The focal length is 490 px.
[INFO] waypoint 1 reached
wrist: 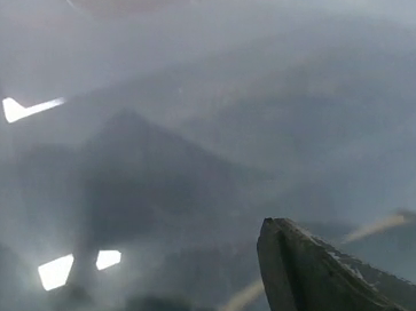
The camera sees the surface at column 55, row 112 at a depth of 25.2 centimetres.
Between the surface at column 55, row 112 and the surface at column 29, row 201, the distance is 4.9 centimetres.
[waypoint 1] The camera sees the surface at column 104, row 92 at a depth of 25.4 centimetres.
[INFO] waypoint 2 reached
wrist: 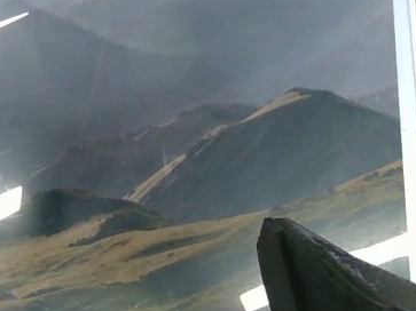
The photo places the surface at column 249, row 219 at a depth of 25.9 centimetres.
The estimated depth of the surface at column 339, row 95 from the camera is 26.4 centimetres.
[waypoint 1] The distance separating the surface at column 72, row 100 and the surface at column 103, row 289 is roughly 10.0 centimetres.
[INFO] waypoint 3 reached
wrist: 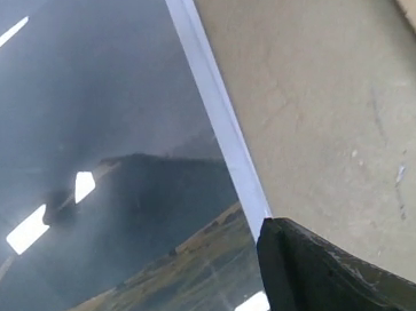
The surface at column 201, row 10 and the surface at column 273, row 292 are 13.9 centimetres apart.
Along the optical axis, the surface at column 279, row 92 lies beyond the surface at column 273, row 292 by 9.1 centimetres.
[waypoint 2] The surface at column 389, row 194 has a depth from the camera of 27.3 centimetres.
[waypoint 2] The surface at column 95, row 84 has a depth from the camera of 23.9 centimetres.
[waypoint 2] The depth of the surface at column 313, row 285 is 11.7 centimetres.
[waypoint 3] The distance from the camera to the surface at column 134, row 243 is 23.8 centimetres.
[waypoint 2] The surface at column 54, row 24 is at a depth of 23.3 centimetres.
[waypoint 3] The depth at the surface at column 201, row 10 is 23.3 centimetres.
